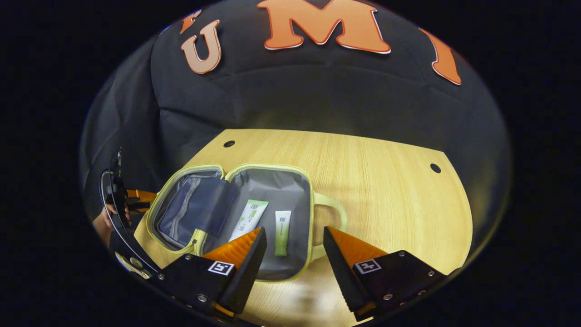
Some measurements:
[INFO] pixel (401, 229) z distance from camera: 9 in.
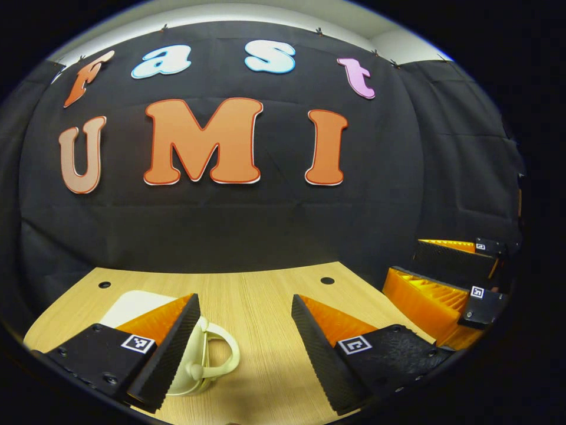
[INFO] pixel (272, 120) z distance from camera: 22 in.
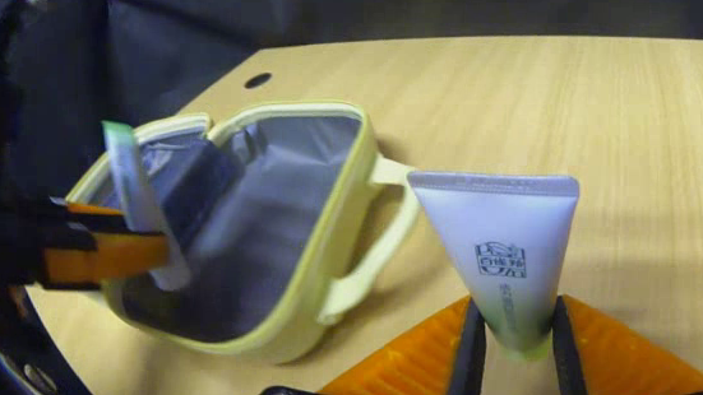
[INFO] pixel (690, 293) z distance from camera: 8 in.
